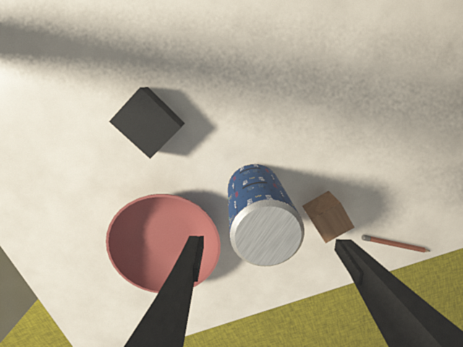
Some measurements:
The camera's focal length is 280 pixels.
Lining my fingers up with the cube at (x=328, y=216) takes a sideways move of 0.10 m right.
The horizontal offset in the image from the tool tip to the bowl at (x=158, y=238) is 0.12 m left.
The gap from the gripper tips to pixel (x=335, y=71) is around 0.25 m.
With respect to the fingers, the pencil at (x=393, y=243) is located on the right.
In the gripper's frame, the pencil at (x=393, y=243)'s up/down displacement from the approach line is 0.13 m down.
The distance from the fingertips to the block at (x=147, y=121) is 0.21 m.
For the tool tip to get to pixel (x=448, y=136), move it 0.25 m right, 0.02 m up and 0.22 m forward.
